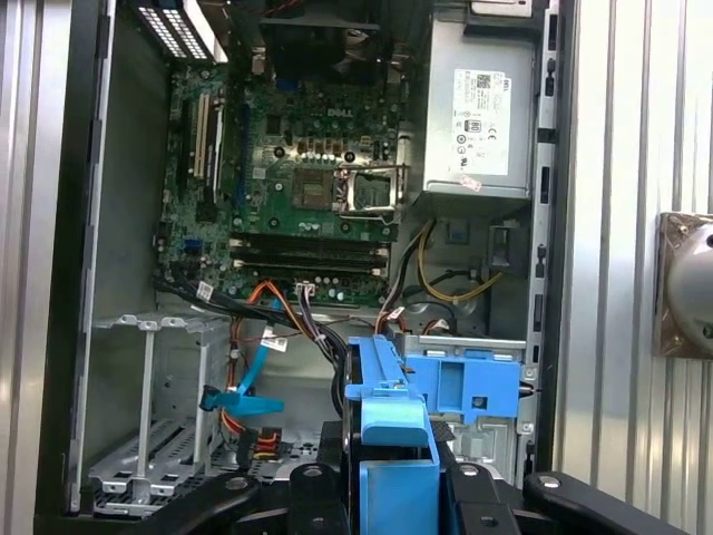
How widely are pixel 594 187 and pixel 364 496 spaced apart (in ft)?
1.583

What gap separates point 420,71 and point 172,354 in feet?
1.231

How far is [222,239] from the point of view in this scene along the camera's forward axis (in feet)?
1.518

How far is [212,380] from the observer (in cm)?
36.1

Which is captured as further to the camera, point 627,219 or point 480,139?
point 627,219

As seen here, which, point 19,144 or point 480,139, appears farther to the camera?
point 19,144

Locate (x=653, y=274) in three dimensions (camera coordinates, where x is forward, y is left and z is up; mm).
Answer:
(485, -332, -2)

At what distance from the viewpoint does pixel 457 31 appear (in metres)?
0.328

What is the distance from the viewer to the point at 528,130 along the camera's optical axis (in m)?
0.325

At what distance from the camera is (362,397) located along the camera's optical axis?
0.141 m

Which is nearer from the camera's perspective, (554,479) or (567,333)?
(554,479)

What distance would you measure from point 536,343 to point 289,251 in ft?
0.833

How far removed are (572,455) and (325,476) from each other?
0.474 m

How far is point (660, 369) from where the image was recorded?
48.6 centimetres

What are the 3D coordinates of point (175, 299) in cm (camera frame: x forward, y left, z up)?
(46.9, 19.0, -2.8)

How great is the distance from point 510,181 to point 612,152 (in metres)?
0.248

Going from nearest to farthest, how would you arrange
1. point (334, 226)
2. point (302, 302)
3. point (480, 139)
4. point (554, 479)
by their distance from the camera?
point (554, 479) → point (480, 139) → point (302, 302) → point (334, 226)

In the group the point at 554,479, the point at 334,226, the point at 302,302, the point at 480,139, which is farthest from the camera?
the point at 334,226

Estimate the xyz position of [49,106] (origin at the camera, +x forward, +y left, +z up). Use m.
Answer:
(0.485, 0.337, 0.184)

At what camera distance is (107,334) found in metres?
0.377

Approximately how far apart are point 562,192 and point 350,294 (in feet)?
0.746

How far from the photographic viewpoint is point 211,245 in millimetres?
462

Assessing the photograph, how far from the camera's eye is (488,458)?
1.039ft
